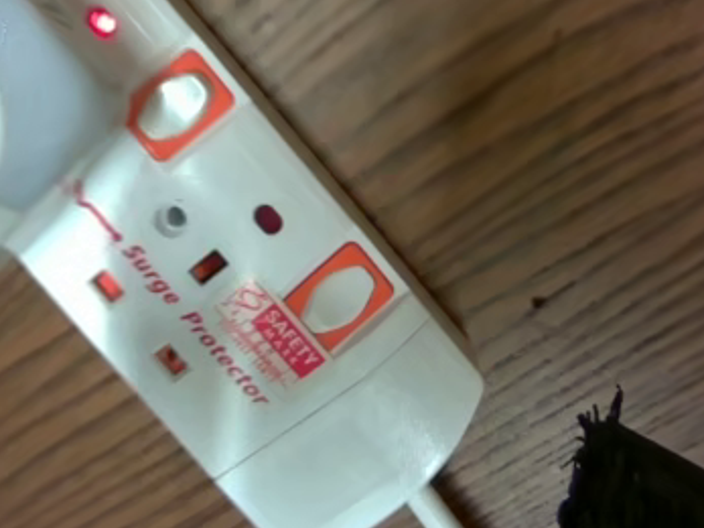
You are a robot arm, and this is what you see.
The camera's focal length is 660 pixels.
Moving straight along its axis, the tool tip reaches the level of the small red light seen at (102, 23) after 2.8 inches.
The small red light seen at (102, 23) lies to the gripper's left.
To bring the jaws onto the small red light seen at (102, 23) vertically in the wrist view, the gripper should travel 2.0 inches up.
